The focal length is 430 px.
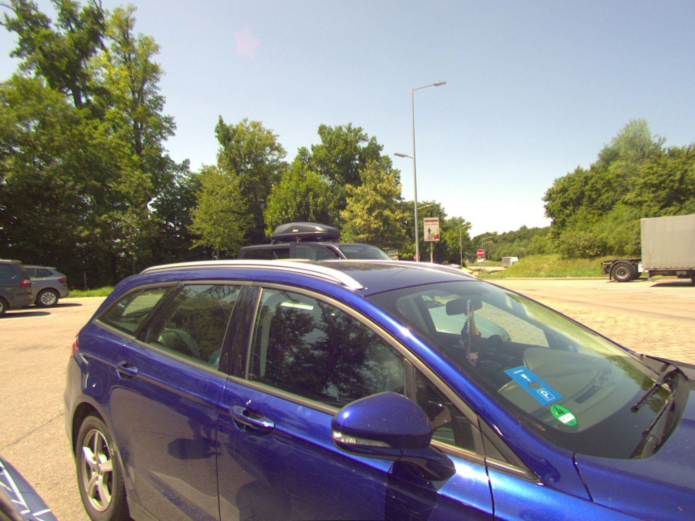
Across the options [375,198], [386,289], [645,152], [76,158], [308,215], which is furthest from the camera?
[645,152]

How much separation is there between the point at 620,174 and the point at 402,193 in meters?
35.7

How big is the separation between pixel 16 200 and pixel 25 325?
16734 mm

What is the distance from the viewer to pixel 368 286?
99.5 inches

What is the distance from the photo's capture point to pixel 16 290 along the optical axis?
13118mm

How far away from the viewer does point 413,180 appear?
89.0 ft

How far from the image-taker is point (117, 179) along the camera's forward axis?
27.9 meters

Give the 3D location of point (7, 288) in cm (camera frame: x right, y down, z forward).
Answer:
(-1014, 82, 1299)

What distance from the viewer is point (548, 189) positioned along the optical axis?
1936 inches

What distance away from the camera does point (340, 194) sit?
6774cm

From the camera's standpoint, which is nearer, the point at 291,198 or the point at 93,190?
the point at 93,190

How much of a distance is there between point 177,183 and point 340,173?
117 ft

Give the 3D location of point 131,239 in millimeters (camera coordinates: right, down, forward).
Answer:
(-14820, -1376, 29882)

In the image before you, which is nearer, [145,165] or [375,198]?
[375,198]

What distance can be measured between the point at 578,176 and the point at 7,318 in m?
50.7

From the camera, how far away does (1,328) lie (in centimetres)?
1070

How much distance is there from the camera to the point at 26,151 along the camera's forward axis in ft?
89.6

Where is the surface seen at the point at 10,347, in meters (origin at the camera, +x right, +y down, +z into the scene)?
(-6.20, 1.56, 8.01)

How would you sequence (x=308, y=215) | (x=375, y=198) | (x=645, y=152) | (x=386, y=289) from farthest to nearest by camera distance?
1. (x=645, y=152)
2. (x=308, y=215)
3. (x=375, y=198)
4. (x=386, y=289)

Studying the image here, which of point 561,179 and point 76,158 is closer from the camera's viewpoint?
point 76,158

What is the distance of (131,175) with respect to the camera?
29.5 meters

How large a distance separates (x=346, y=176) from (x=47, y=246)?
1956 inches

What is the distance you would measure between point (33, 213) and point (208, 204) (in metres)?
10.1
